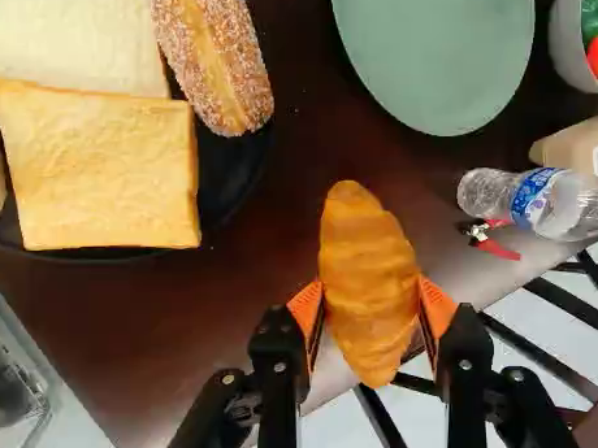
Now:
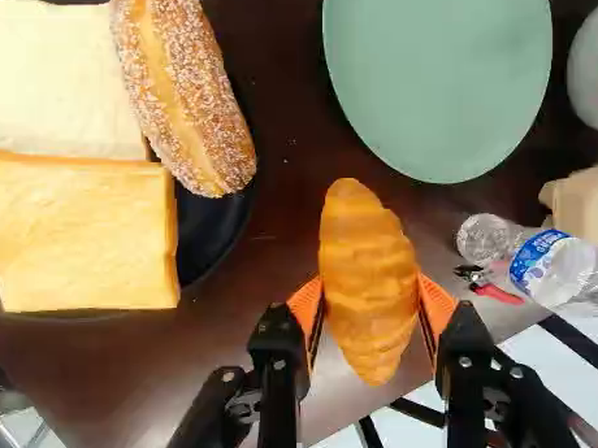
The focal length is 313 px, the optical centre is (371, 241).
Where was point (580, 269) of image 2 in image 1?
[578, 192]
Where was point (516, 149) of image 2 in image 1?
[508, 106]
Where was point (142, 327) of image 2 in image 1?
[160, 276]
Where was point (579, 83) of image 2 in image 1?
[560, 44]
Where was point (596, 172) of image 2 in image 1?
[580, 126]
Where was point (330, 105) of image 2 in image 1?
[336, 58]
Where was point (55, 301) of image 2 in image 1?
[78, 238]
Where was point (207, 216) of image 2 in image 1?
[224, 160]
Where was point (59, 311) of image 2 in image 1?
[80, 250]
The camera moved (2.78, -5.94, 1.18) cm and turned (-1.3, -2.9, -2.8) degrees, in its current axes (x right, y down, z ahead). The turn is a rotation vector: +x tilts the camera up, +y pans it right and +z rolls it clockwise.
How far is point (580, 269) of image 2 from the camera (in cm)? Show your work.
Same point in image 1: (578, 192)
Lens distortion: small
Corrected for the turn = (578, 192) rotated by (1.3, 2.9, 2.8) degrees = (605, 194)
Shift in y = 194 − 269 = -75 px
Pixels from centre = 194 − 241 = -47 px
Depth = (focal length × move down − pixels from centre × move ahead) / shift = (313 × (-5.94) − (-47) × 1.18) / (-75) = (-1859.22 − (-55.46)) / (-75) = -1803.76 / (-75) = 24.1 cm
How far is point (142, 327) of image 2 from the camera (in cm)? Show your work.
Same point in image 1: (160, 276)
Lens distortion: small
Corrected for the turn = (160, 276) rotated by (1.3, 2.9, 2.8) degrees = (181, 258)
Shift in y = 258 − 327 = -69 px
Pixels from centre = 258 − 241 = 17 px
Depth = (focal length × move down − pixels from centre × move ahead) / shift = (313 × (-5.94) − 17 × 1.18) / (-69) = (-1859.22 − 20.06) / (-69) = -1879.28 / (-69) = 27.2 cm
